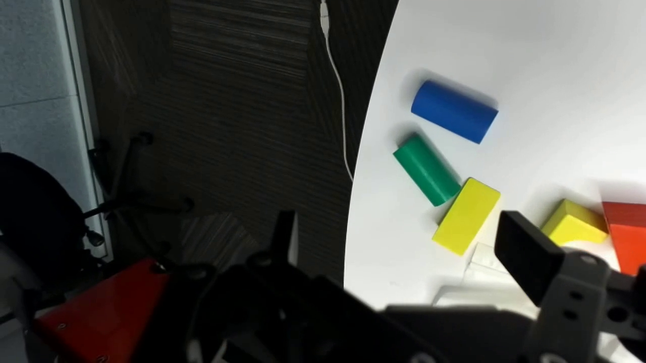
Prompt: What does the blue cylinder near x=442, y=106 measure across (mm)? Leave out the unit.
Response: 29

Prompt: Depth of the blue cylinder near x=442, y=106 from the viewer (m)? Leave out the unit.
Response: 0.290

